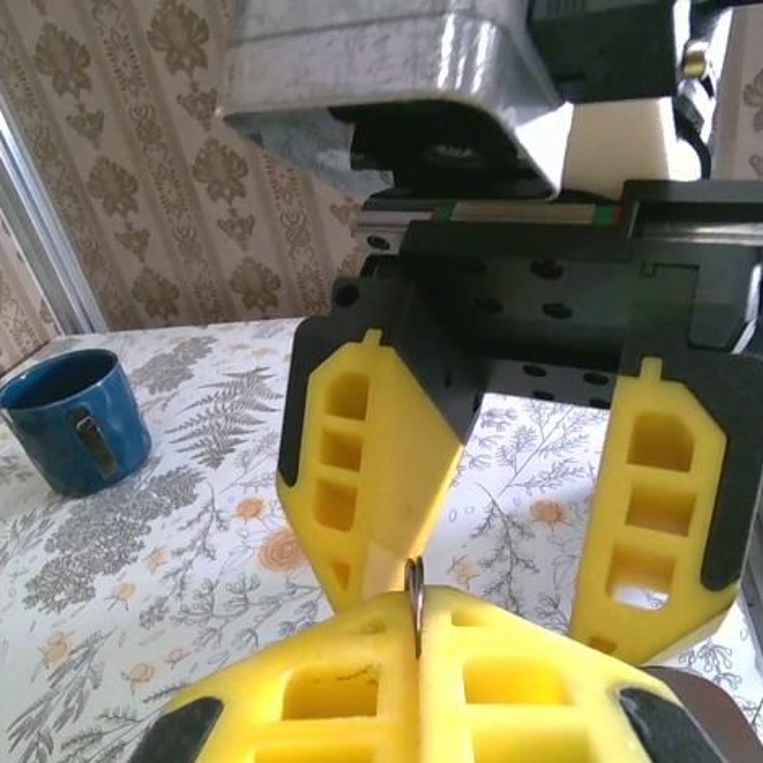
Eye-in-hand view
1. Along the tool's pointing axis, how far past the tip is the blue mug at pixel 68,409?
32.0cm
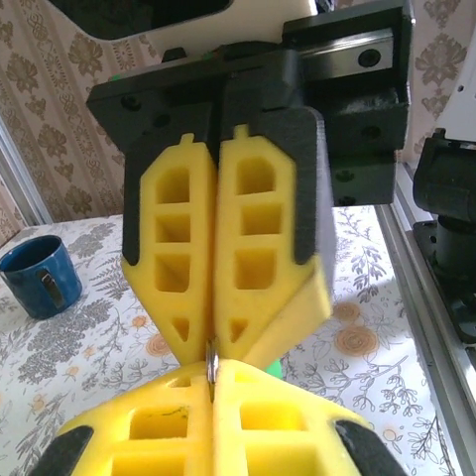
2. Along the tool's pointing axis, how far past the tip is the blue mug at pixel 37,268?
34.8cm
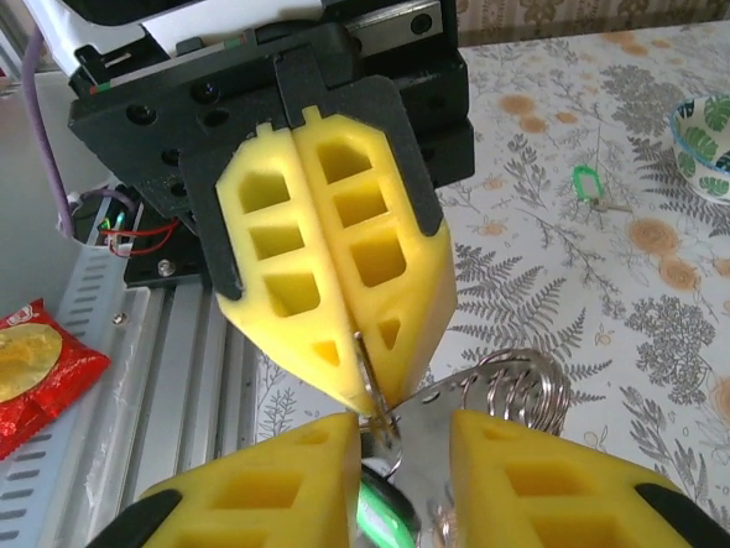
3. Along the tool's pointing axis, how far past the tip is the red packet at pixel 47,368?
18.2cm
